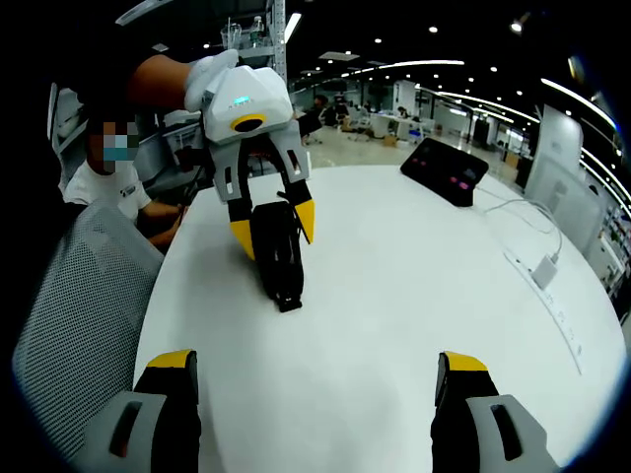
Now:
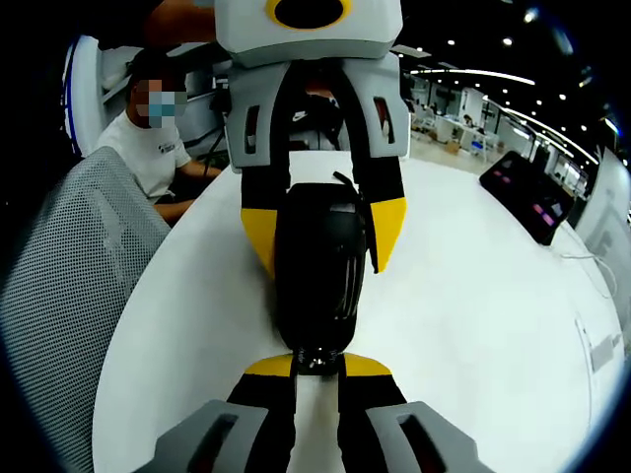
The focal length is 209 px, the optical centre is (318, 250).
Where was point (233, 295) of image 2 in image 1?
[227, 280]
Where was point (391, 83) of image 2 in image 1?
[295, 138]
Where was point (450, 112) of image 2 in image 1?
[384, 108]
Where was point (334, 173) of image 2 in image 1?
[277, 193]
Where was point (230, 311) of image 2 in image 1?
[228, 290]
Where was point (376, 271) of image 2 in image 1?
[309, 243]
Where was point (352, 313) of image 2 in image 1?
[297, 263]
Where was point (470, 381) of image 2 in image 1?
[399, 298]
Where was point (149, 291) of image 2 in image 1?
[162, 297]
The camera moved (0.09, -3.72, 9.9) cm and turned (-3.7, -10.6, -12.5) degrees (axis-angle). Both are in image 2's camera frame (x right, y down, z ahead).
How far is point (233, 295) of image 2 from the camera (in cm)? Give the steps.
In image 1: (227, 280)
Lens distortion: too large to triangulate
Depth ~ 16.8 cm
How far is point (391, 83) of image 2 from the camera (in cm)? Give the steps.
In image 1: (295, 138)
Lens distortion: too large to triangulate
Depth ~ 7.7 cm
